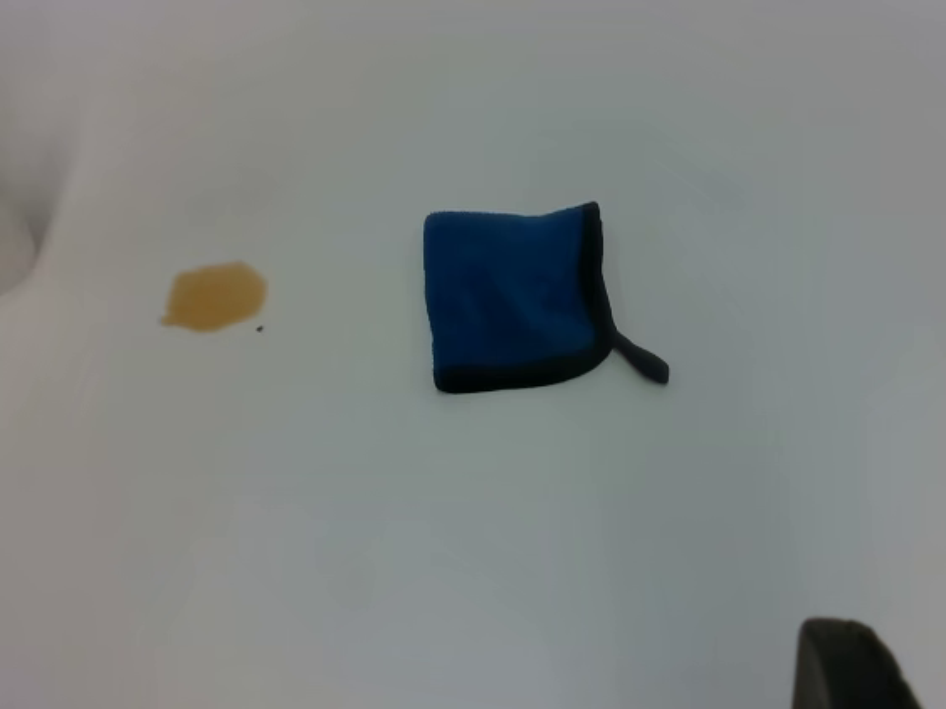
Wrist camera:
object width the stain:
5.8 cm
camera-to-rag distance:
58.3 cm
